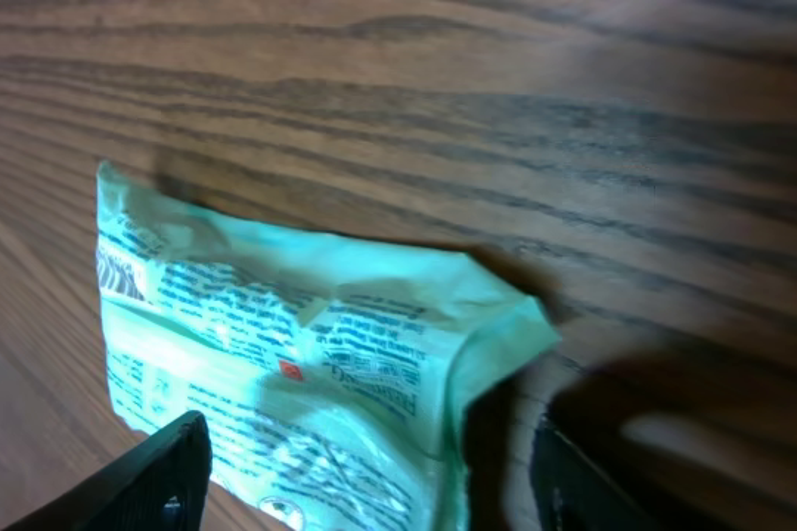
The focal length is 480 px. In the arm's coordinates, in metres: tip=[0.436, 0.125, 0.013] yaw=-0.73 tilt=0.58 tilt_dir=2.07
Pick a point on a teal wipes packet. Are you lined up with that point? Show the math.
Teal wipes packet: at (332, 339)
Where the gripper would land: (368, 438)
Offset right in the image ≈ -0.010 m
Offset up in the image ≈ 0.018 m
Image right, in the arm's axes = (cos(yaw), sin(yaw)) = (cos(-0.73), sin(-0.73)) = (0.745, -0.667)
Image up, in the arm's axes = (-sin(yaw), cos(yaw)) = (0.667, 0.745)
Move = offset right × image right + offset up × image up = -0.010 × (0.745, -0.667) + 0.018 × (0.667, 0.745) = (0.005, 0.020) m
Goal = tip + move = (0.436, 0.125) + (0.005, 0.020) = (0.441, 0.145) m
Length of the move = √(0.005² + 0.020²) = 0.021 m
Lined up (within 0.02 m)? 0.021 ≥ 0.02, so no
